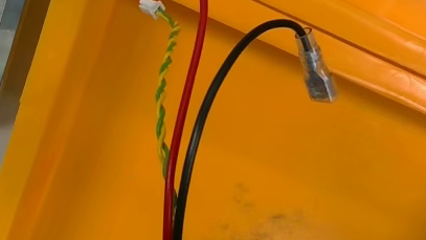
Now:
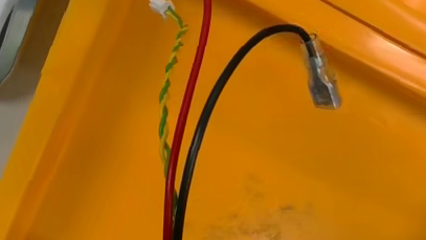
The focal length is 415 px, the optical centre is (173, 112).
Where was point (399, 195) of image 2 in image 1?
[387, 197]
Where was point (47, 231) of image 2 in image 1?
out of view
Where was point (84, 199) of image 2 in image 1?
[77, 218]
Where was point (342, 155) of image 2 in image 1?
[327, 161]
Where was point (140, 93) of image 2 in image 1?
[124, 112]
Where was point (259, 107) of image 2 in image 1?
[240, 118]
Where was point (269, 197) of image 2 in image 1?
[258, 206]
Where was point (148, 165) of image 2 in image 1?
[136, 181]
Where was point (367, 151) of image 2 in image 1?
[351, 155]
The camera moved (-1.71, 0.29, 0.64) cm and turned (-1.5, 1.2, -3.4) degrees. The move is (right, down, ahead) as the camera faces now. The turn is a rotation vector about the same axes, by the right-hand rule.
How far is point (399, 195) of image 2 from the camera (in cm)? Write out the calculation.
Match in image 1: (387, 197)
Lens distortion: small
Without the rotation = (387, 197) rotated by (1.5, -1.2, 3.4) degrees = (370, 197)
Parallax in x = 370 - 399 = -29 px
Pixels from centre = 370 - 173 = 197 px
Depth = (focal length · move right - pixels from centre · move ahead) / parallax = (415 · (-1.71) - 197 · 0.64) / (-29) = (-709.65 - 126.08) / (-29) = -835.73 / (-29) = 28.8 cm
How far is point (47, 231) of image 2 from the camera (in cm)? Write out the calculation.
Match in image 1: out of view, so can't triangulate
Depth ≈ 31.4 cm
